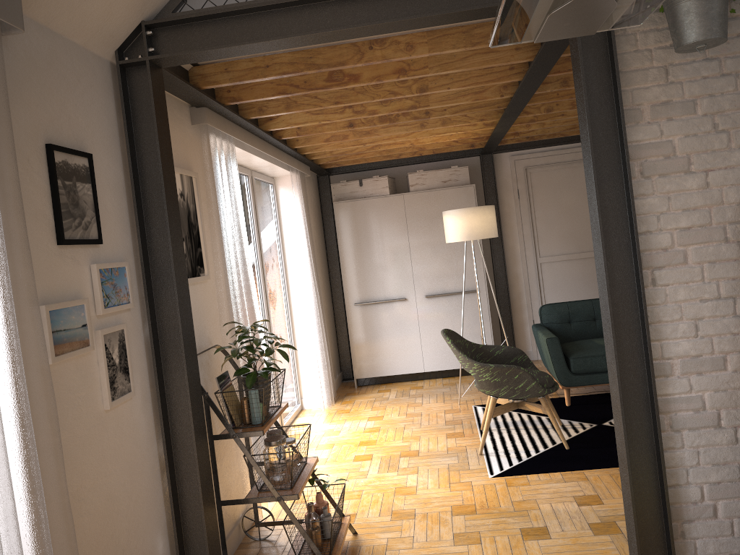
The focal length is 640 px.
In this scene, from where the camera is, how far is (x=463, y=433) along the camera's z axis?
4850 millimetres

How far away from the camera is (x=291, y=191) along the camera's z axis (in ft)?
20.2

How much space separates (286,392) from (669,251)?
3.96m

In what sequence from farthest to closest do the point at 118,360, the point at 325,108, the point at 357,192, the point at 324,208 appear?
1. the point at 324,208
2. the point at 357,192
3. the point at 325,108
4. the point at 118,360

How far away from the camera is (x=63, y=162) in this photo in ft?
7.14

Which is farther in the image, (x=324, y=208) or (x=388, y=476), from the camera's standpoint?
(x=324, y=208)

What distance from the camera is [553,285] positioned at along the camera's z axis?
7.16 meters

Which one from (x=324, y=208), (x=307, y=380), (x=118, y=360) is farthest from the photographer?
(x=324, y=208)

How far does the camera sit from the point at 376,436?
5046 mm

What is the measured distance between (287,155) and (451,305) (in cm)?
244

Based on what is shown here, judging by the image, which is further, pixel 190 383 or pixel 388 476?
pixel 388 476

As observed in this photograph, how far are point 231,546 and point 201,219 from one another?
1.70 meters

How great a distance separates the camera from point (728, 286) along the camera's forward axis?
2.48m

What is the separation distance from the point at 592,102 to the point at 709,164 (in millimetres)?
510

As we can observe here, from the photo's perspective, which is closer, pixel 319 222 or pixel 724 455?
pixel 724 455

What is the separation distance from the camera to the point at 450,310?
6719 millimetres

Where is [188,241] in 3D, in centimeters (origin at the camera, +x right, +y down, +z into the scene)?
(-90, -5, 318)

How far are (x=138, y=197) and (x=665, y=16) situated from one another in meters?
2.15

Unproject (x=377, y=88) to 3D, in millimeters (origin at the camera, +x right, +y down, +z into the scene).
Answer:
(46, -990, 3920)

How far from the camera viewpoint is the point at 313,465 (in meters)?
3.25

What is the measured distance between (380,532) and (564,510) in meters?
0.97

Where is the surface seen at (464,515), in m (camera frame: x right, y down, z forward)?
(0.51, 1.42, 3.43)

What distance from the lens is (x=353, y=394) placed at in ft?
21.6
